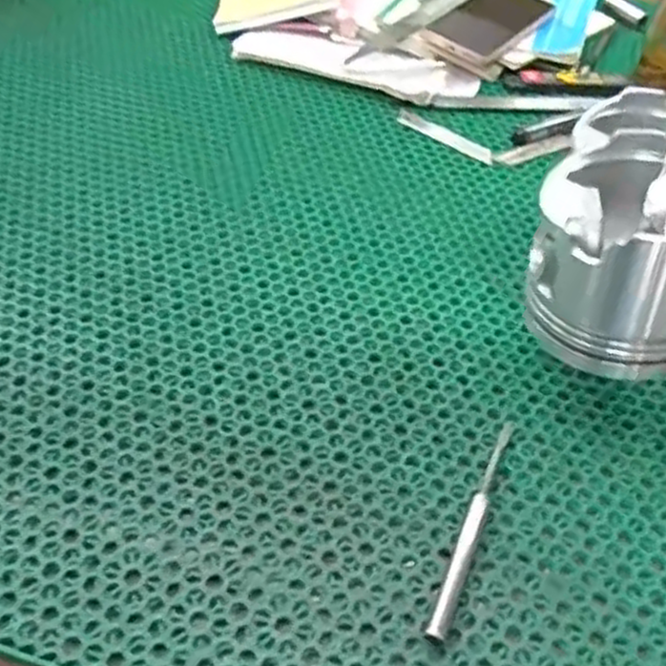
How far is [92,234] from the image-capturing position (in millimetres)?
578

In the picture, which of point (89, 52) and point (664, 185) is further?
point (89, 52)

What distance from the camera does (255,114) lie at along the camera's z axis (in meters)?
0.71

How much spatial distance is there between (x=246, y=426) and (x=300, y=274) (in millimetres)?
141

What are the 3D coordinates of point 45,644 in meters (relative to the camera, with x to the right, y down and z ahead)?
(-0.140, 0.151, 0.368)

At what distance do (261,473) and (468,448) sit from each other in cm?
12.6

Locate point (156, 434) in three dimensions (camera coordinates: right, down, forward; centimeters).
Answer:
(-10.6, 6.1, 45.7)

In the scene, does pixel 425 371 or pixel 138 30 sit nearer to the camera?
pixel 425 371

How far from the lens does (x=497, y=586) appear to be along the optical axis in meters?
0.41

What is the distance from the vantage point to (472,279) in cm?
56.9

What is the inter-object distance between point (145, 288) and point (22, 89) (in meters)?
0.26

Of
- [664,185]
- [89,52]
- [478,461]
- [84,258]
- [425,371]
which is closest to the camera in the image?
[664,185]

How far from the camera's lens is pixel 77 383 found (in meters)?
0.48

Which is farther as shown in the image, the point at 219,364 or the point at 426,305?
the point at 426,305

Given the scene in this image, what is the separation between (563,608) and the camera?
1.312ft

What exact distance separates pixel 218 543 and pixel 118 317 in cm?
18.3

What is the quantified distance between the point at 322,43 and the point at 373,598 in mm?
575

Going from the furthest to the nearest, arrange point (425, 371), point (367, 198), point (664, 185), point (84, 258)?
1. point (367, 198)
2. point (84, 258)
3. point (425, 371)
4. point (664, 185)

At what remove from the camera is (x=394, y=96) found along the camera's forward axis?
0.73 m

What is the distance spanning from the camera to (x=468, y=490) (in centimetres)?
44.3

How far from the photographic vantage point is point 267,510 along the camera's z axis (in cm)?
42.8

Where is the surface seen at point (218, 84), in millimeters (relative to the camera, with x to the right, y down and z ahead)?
(-109, -238, 733)

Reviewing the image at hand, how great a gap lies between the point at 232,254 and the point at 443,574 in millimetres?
284
